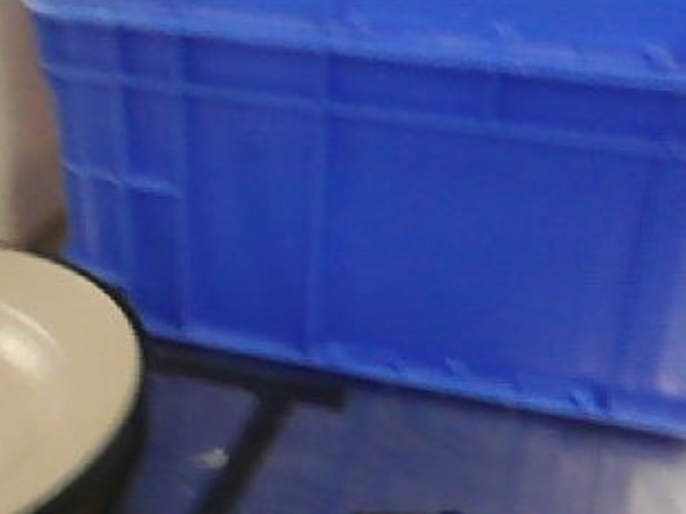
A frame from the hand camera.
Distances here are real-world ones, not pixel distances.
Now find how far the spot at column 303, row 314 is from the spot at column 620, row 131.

~6.5 inches.

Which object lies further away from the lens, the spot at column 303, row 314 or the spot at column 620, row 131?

The spot at column 303, row 314.

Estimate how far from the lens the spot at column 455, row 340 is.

~19.3 inches.

